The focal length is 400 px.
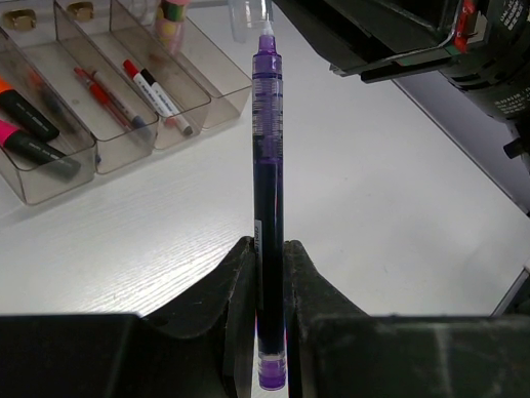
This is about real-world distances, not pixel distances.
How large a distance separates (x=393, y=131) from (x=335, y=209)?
0.250m

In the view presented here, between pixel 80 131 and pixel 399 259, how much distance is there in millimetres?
430

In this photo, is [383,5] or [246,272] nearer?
[246,272]

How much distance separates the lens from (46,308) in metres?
0.371

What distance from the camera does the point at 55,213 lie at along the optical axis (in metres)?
0.425

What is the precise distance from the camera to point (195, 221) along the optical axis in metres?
0.476

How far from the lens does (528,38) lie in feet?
0.617

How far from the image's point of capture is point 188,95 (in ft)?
1.780

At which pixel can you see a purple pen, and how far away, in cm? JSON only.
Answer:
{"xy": [269, 156], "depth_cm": 12.8}

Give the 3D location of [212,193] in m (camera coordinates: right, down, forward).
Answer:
(-0.066, -0.007, 0.507)

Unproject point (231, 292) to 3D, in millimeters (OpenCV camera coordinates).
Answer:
(-8, 22, 93)

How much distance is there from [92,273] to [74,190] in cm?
10.1

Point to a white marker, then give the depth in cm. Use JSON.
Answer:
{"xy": [159, 93], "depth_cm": 55.5}

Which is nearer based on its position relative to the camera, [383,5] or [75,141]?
[383,5]

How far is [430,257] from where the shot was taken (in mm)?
574

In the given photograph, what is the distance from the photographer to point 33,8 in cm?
51.3

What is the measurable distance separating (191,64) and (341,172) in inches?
11.23

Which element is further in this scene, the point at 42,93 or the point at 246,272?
the point at 42,93

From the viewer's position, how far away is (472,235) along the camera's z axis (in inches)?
24.88
